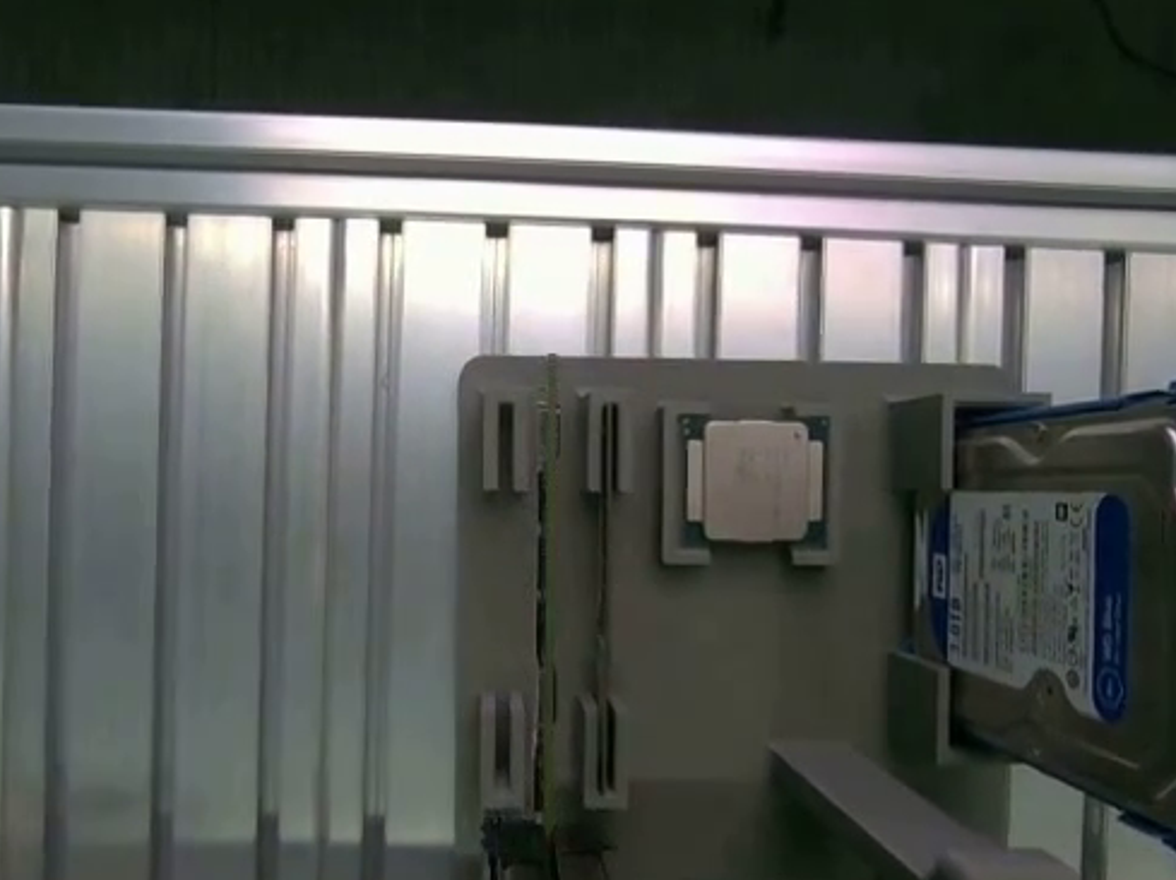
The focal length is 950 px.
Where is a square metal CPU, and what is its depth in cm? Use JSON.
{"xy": [756, 482], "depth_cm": 33.7}
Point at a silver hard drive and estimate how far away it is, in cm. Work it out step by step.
Position in the image: (1068, 609)
Opposite edges: (1072, 781), (1081, 409)
Apparent size = sqrt((1081 - 1072)^2 + (781 - 409)^2) = 372 px
True size: about 10.2 cm
Distance = focal length * true size / apparent size = 950 * 10.2 / 372 = 26.0 cm
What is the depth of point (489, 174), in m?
0.359
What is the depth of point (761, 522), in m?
0.337
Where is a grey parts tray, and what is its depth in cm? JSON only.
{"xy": [720, 708], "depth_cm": 35.0}
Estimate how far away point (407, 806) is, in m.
0.354
